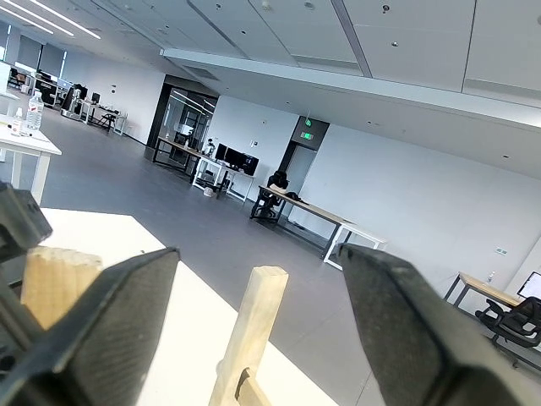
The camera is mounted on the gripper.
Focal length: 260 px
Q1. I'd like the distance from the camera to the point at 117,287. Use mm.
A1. 63 mm

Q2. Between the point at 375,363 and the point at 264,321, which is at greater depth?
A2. the point at 264,321

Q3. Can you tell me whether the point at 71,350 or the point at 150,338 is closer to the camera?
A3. the point at 71,350

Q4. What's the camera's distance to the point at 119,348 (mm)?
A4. 61 mm

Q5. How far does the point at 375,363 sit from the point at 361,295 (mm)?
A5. 19 mm

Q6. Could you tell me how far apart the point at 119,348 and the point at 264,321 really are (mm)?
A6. 164 mm

